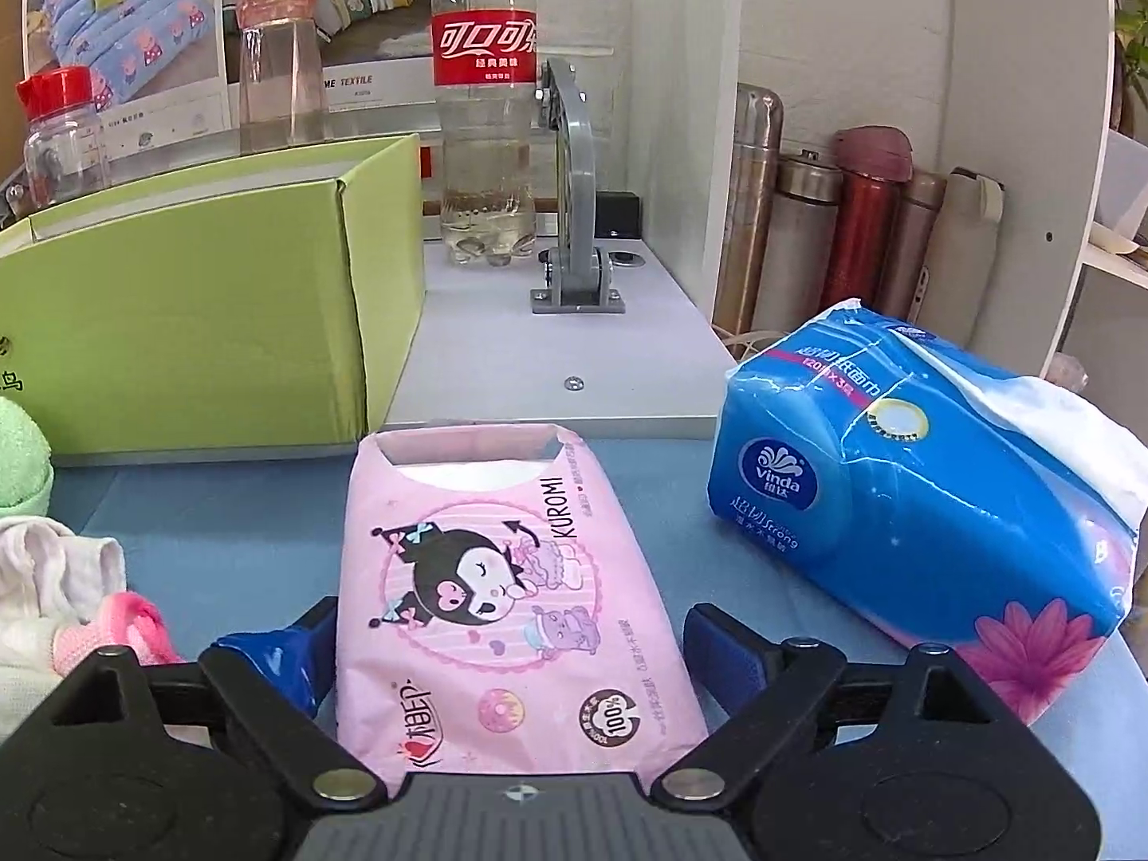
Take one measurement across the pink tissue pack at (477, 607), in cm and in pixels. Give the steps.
True span ~ 6.4 cm
Opposite edges: (339, 610), (661, 605)
Apparent span = sqrt((661 - 339)**2 + (610 - 605)**2) = 322 px
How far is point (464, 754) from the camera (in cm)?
9.3
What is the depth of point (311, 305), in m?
0.169
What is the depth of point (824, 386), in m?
0.150
